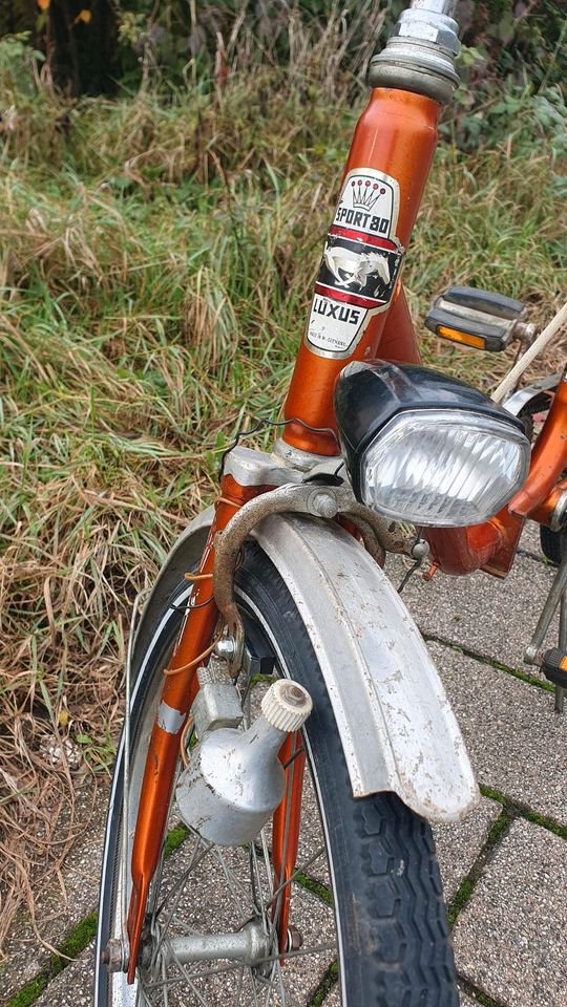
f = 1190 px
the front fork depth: 30.3in.
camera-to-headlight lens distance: 22.9in.
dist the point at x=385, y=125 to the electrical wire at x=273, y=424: 6.9in.
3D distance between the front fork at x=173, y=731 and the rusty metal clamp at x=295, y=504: 8.0in.
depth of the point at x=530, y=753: 44.2in.
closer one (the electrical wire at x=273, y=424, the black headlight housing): The black headlight housing.
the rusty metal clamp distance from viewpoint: 25.7in.
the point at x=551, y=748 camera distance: 44.6in.
